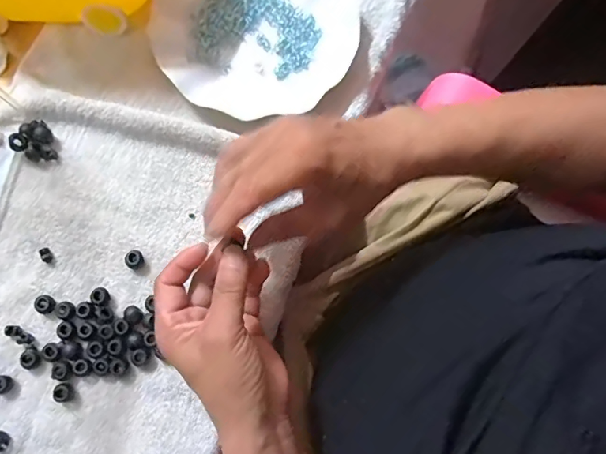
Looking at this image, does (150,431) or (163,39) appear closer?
(150,431)

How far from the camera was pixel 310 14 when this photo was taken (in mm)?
449

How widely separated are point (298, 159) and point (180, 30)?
230 millimetres

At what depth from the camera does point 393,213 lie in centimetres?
45.8

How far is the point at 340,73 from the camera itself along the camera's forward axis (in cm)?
42.6

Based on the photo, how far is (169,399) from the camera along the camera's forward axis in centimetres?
35.5

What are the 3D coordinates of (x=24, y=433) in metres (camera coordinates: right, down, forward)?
(-0.224, 0.165, 0.336)

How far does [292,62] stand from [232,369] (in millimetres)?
287

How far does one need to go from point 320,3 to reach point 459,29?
130.3cm

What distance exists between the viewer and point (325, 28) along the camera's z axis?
447 mm

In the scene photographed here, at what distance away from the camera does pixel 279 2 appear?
0.45 meters

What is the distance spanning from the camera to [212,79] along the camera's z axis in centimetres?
42.4

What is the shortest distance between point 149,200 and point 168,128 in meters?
0.07

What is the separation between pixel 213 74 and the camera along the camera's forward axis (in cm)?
42.6

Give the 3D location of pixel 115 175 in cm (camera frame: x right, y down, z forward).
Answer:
(-16.7, -4.5, 39.9)

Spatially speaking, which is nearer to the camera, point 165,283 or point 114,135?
point 165,283

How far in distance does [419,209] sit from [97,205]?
295 mm

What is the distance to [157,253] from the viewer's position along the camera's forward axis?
385 millimetres

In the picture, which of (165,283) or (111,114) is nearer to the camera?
(165,283)

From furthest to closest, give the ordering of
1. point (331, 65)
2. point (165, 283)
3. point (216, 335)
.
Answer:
point (331, 65)
point (165, 283)
point (216, 335)

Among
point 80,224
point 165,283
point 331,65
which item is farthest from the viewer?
point 331,65

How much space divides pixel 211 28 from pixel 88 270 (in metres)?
0.25

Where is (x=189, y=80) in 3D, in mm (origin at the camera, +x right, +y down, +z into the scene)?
(-103, -129, 414)
